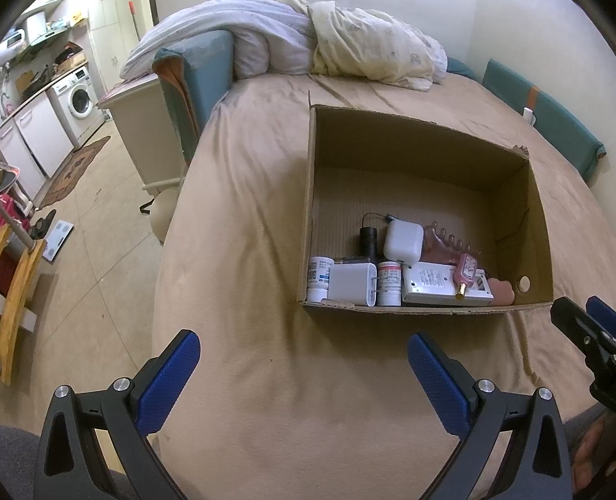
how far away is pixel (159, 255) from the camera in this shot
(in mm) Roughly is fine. 838 millimeters
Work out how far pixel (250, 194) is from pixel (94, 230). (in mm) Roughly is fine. 1143 millimeters
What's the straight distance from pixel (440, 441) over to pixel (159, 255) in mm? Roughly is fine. 988 millimeters
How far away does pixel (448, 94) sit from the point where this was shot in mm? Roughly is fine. 782 millimeters
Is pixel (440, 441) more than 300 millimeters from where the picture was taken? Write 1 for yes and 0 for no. 0
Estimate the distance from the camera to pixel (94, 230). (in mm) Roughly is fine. 914 millimeters
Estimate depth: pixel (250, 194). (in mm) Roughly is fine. 347 millimeters
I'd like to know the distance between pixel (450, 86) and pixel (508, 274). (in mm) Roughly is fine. 1112 millimeters
